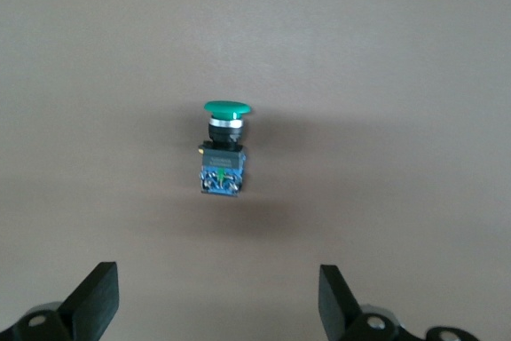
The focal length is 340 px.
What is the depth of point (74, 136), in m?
0.33
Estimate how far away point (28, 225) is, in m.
0.35
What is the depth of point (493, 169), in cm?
29.7
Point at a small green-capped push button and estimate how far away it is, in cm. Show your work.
Position in the image: (225, 110)
Edge pixels: (204, 108), (248, 112)
Span in pixels = sqrt((248 - 204)**2 + (112 - 108)**2) = 44 px
Actual span ~ 3.6 cm
Depth = focal length * actual span / span in pixels = 340 * 3.6 / 44 = 27.8 cm
